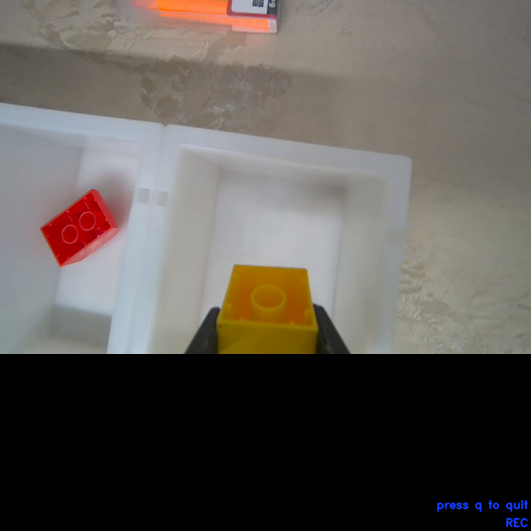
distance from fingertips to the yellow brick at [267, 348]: 0.9 in
